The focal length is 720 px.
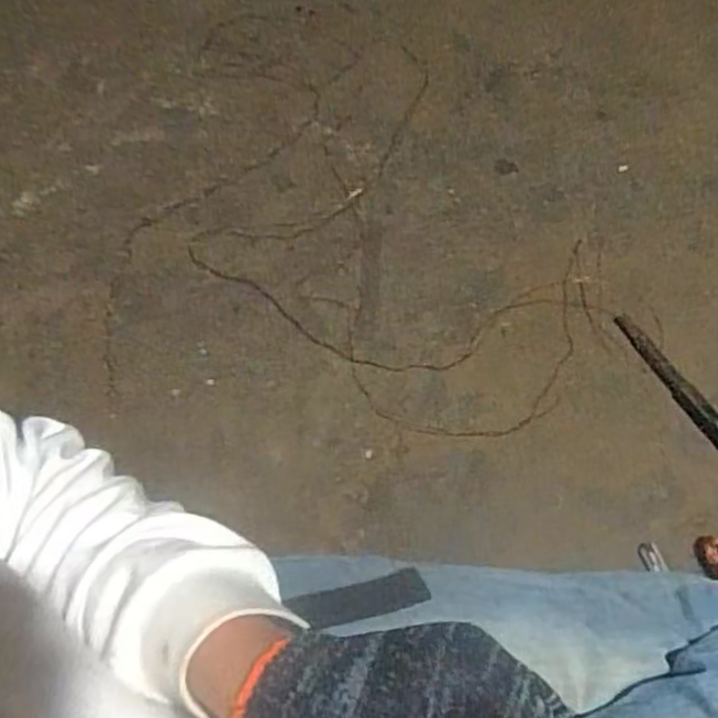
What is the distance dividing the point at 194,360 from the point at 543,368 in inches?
18.73

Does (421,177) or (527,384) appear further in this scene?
(421,177)

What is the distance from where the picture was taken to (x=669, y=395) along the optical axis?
0.89 m

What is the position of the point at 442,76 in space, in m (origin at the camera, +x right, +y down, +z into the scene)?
(0.144, -0.464, 1.196)

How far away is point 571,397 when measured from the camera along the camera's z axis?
0.91m

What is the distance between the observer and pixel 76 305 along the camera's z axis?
1.09m

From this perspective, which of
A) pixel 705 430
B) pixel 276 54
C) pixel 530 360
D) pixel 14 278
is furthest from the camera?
pixel 276 54

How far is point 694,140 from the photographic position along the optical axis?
1096 mm

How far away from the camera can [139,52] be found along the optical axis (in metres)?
1.32

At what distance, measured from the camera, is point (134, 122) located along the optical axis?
124.4cm

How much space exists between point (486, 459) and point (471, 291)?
257 mm

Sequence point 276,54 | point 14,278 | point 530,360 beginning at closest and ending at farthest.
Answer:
point 530,360 < point 14,278 < point 276,54

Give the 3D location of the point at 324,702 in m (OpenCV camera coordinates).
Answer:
(-0.011, 0.124, 0.261)

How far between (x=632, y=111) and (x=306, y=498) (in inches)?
31.39

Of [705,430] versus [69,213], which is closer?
[705,430]

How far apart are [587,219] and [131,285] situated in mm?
669

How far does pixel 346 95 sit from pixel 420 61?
0.14 metres

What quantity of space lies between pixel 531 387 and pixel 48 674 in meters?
0.73

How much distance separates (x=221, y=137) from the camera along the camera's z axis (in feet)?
3.98

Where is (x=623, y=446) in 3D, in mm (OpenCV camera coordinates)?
(335, 110, 866)

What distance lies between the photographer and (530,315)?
3.222 feet

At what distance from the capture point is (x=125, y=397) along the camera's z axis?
1.01 meters
